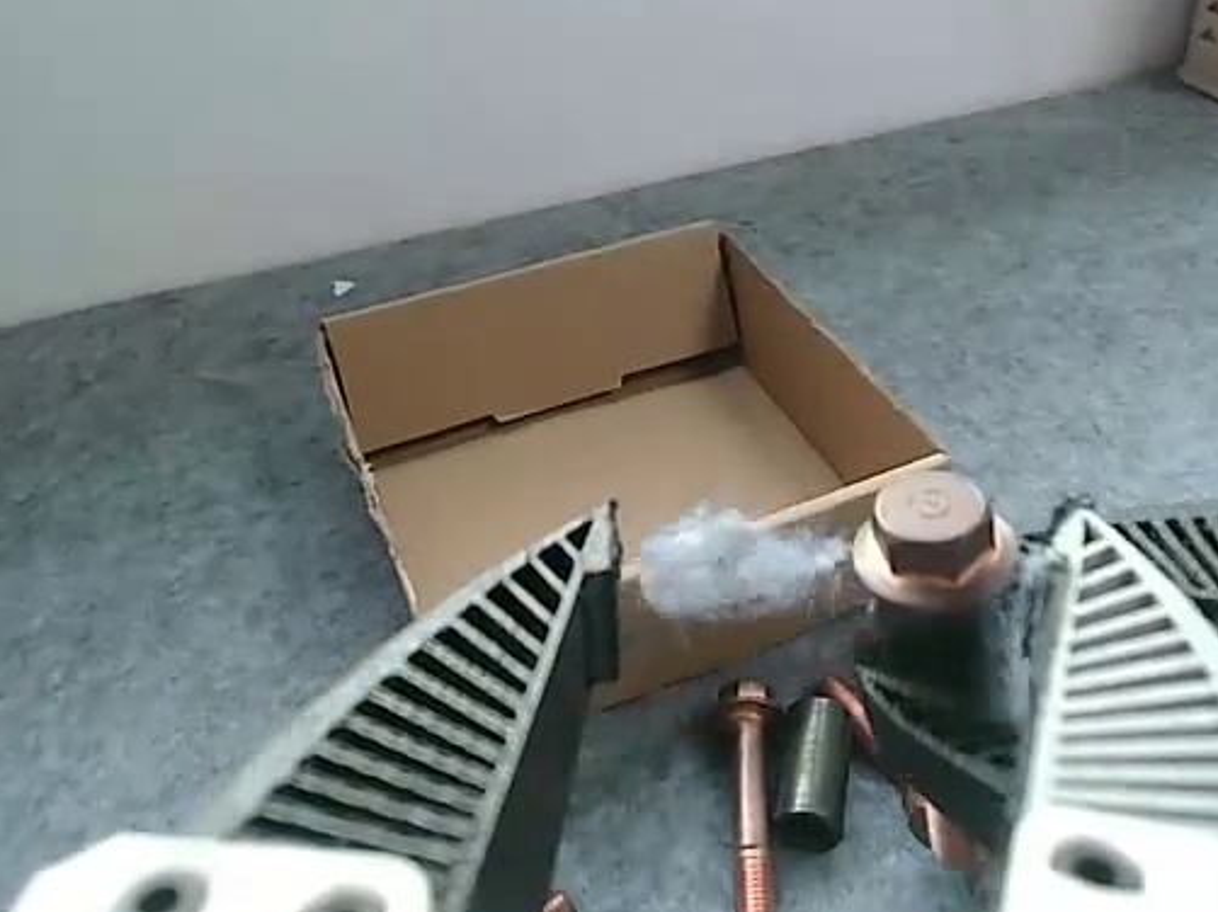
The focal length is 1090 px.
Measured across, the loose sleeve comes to 1.7 cm.
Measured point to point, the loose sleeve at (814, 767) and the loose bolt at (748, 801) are 1.9 cm apart.
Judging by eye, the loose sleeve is 27.7 cm from the camera.
